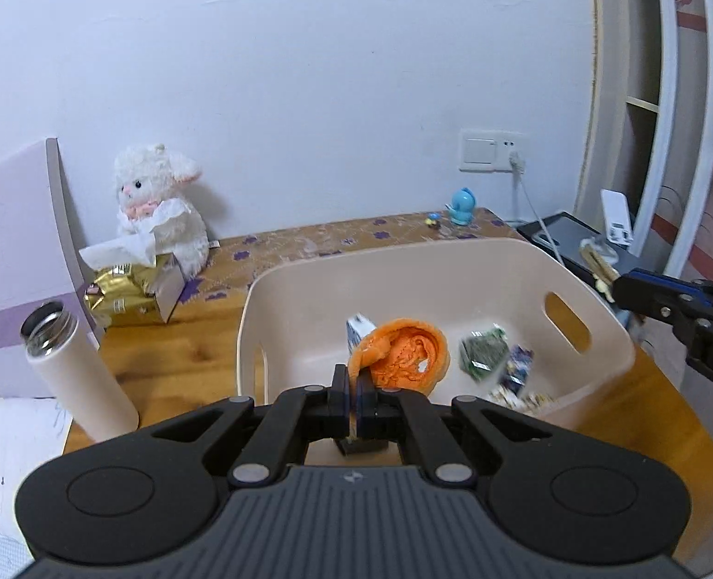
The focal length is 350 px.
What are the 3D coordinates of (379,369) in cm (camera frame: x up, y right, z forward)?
(-3.4, 1.0, 14.4)

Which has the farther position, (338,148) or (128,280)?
(338,148)

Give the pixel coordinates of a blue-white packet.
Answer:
[360, 330]

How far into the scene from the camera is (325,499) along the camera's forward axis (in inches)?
2.07

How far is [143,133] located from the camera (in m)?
0.465

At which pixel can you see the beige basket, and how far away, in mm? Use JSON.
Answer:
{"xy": [306, 289], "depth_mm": 325}

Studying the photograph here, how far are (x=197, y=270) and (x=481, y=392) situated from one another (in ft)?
1.467

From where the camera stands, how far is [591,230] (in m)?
0.696

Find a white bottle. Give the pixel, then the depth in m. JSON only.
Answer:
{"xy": [82, 372], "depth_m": 0.216}

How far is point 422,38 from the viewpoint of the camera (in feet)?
1.595

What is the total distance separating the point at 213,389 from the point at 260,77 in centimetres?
47.3

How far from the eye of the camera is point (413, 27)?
472mm

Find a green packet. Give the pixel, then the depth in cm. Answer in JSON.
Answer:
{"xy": [485, 354], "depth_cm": 32.8}

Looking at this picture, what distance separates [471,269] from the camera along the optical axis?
13.94 inches

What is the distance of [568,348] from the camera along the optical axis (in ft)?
0.953

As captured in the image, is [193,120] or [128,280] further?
[193,120]

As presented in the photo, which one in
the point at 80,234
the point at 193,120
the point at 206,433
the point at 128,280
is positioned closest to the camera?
the point at 206,433

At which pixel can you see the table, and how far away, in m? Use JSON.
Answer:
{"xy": [168, 358], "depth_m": 0.369}

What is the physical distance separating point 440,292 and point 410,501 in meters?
0.324

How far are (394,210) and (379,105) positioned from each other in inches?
8.38

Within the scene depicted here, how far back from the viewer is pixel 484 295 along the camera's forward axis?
0.375 meters

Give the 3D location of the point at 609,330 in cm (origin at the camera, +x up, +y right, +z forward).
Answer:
(-3.5, 21.4, 23.3)
